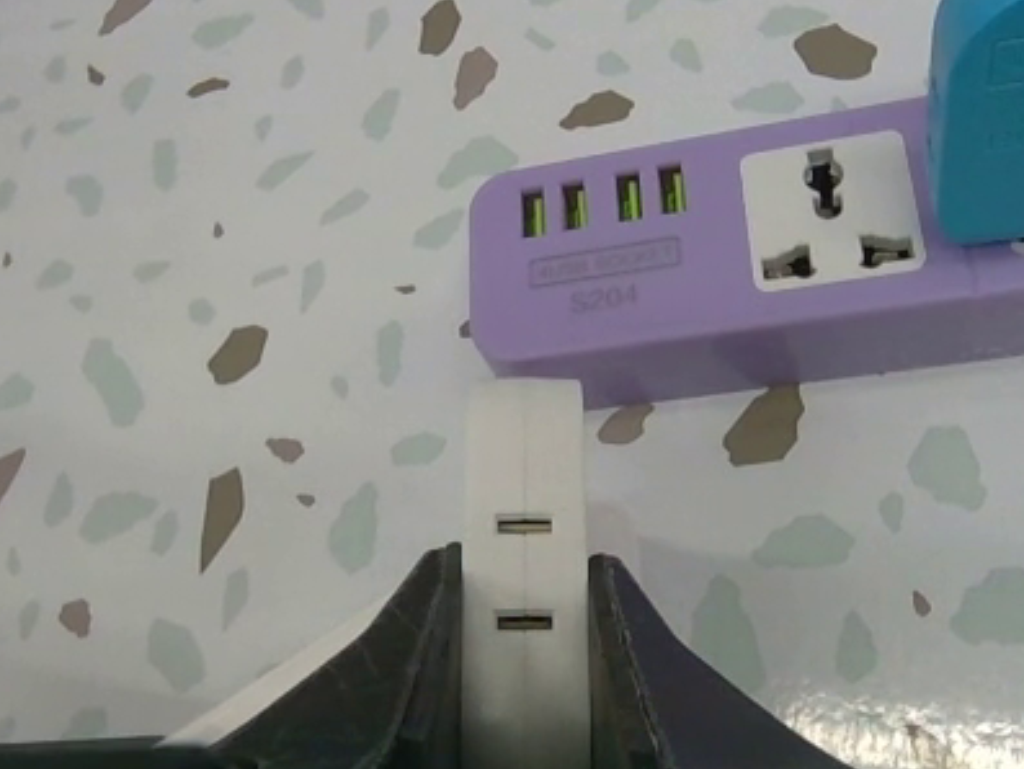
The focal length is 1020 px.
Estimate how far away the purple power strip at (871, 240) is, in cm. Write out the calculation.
Actual size: about 5.5 cm
Opposite edges: (855, 112), (889, 371)
Size in the image = sqrt((889 - 855)^2 + (371 - 112)^2) = 261 px
Distance = focal length * actual size / size in the image = 1020 * 5.5 / 261 = 21.5 cm
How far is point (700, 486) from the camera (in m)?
0.23
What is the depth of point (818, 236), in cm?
20.7
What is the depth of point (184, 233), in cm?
29.1
